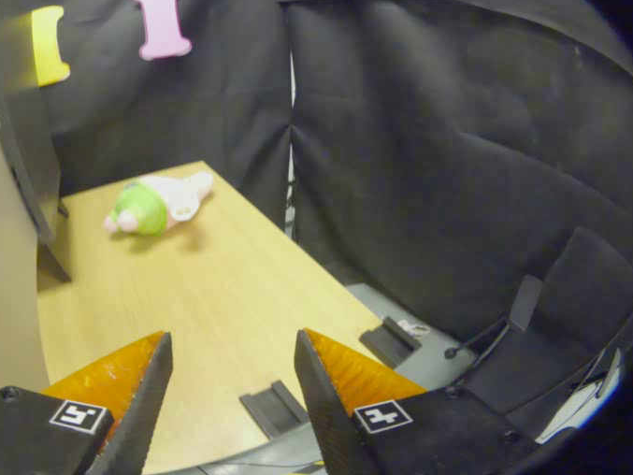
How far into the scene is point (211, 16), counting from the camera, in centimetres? 64 centimetres
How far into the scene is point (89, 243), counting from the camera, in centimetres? 45 centimetres
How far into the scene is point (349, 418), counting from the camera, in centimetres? 8 centimetres
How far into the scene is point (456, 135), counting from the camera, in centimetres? 75 centimetres
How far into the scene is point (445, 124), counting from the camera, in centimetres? 75 centimetres
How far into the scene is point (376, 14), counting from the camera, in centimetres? 64 centimetres
